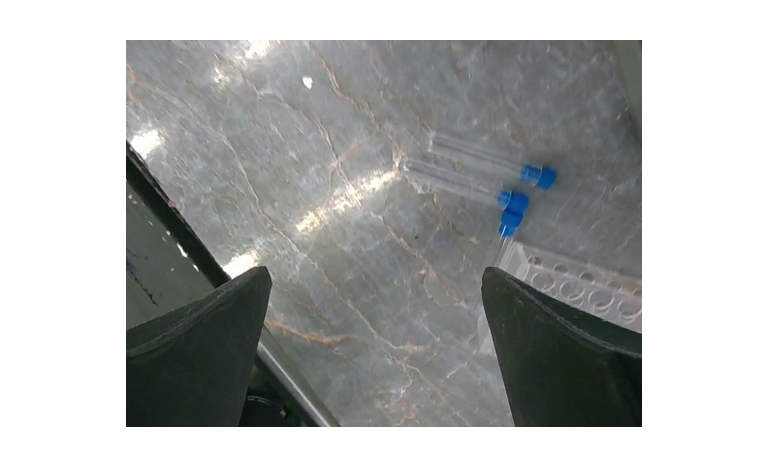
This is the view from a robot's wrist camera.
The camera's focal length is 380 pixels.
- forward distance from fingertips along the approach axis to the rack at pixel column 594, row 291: 5cm.
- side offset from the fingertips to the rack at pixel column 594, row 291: 16cm right.
